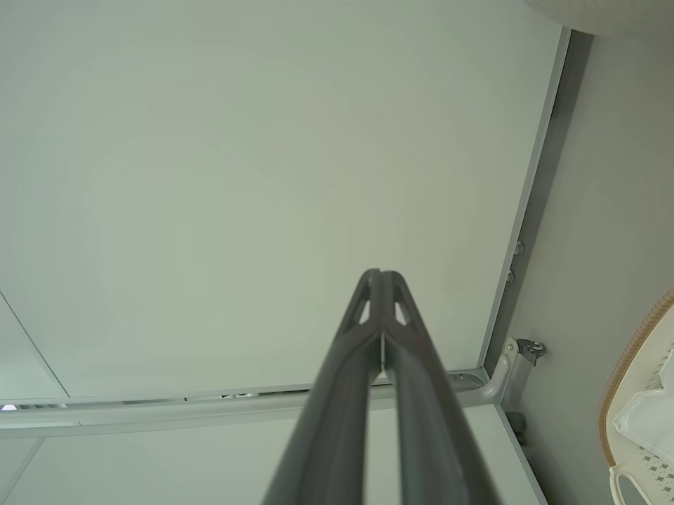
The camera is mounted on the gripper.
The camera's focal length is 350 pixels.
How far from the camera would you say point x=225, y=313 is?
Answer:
Around 85.7 cm
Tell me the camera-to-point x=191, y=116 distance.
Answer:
Around 64.0 cm
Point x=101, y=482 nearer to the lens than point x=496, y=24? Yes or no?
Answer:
No
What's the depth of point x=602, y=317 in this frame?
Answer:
Around 58.9 cm
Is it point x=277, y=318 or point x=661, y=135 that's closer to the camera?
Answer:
Point x=661, y=135
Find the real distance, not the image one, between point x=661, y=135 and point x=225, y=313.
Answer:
Around 90.7 cm
